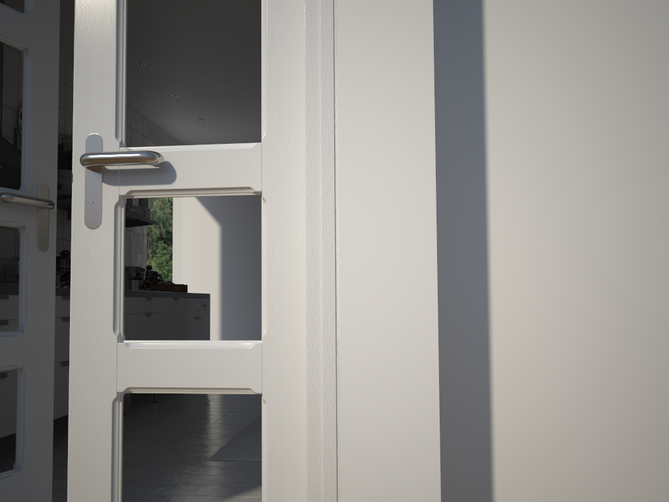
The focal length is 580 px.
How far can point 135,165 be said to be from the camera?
1307 mm

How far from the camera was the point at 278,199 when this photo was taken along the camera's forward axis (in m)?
1.27

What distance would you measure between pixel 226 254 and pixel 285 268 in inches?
215

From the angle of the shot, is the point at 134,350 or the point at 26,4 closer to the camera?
the point at 134,350

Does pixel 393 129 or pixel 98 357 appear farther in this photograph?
pixel 98 357

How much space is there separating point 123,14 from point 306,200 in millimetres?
635

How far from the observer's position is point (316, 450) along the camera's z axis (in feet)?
3.88

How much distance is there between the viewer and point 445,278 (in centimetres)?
137

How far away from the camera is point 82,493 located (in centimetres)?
128

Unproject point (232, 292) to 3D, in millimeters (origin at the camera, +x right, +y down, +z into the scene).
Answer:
(-1153, 214, 6572)

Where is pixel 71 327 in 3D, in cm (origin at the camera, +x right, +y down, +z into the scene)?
(-59, 12, 130)

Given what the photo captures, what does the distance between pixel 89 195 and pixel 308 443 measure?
2.42ft

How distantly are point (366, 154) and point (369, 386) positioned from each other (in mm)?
476

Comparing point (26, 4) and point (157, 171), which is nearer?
point (157, 171)

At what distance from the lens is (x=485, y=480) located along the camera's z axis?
1343 millimetres

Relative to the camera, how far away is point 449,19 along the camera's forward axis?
1404mm

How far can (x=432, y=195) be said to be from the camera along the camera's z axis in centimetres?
118

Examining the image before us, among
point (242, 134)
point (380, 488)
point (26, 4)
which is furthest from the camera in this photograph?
point (242, 134)

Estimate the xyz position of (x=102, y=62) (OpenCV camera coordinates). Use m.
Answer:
(-0.53, -0.48, 1.33)

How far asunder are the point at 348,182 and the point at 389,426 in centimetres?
50

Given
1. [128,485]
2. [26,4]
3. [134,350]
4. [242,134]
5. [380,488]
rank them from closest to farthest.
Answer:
[380,488] < [134,350] < [26,4] < [128,485] < [242,134]

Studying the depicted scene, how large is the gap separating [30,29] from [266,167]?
1.14 metres

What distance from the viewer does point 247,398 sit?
14.9ft
